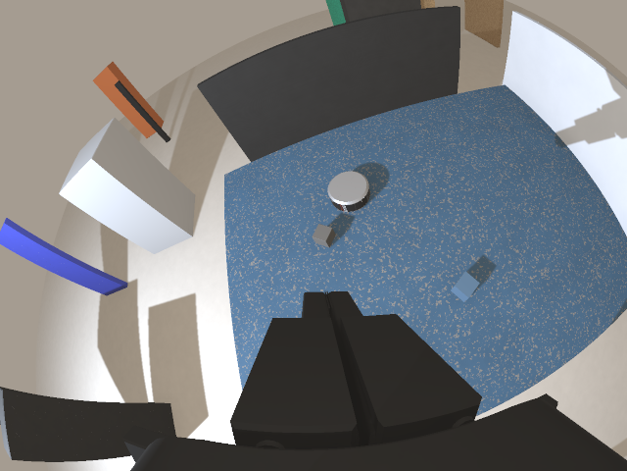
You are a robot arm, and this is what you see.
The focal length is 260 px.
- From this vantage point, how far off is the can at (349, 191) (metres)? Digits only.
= 0.498
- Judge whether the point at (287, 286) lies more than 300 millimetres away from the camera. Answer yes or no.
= Yes.
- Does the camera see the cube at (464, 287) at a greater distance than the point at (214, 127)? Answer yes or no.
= No.
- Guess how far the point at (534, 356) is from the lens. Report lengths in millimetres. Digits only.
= 287
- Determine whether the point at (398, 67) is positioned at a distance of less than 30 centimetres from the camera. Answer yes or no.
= No.
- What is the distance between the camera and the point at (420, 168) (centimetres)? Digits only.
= 51.5
